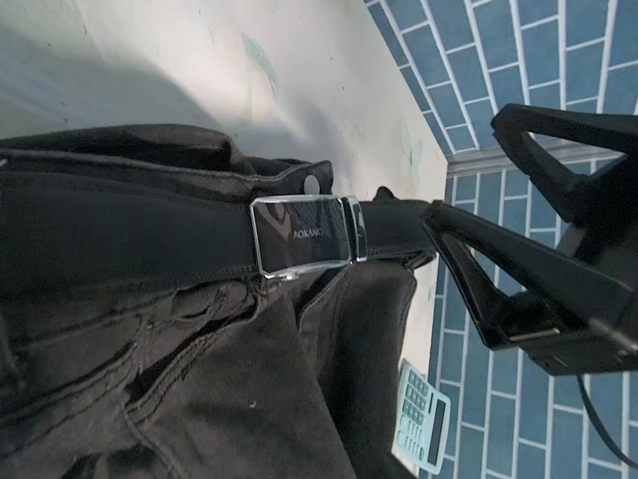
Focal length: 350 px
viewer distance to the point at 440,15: 49.0cm.
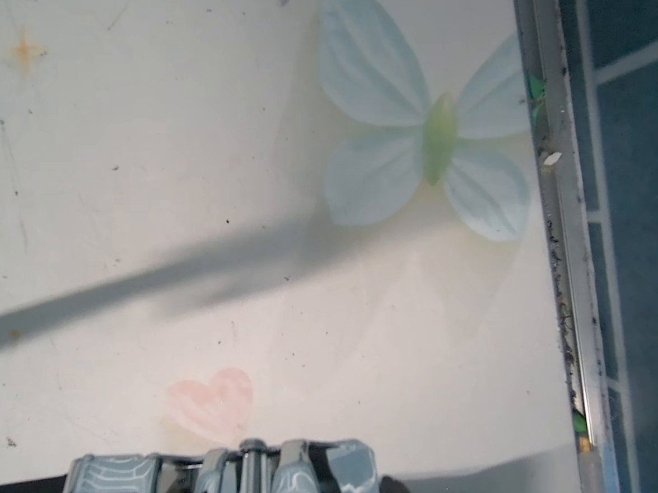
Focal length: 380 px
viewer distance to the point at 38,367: 14.1cm.
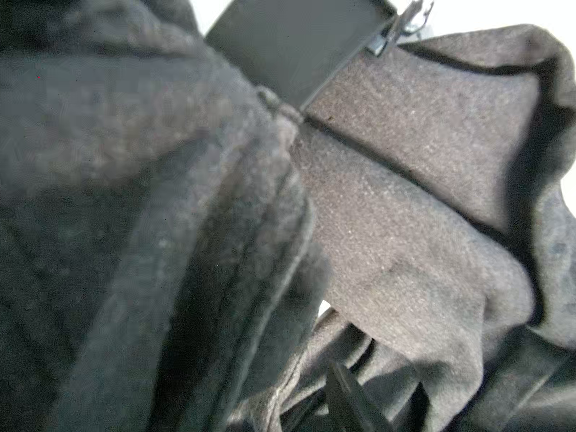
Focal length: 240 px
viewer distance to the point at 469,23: 10.7cm.
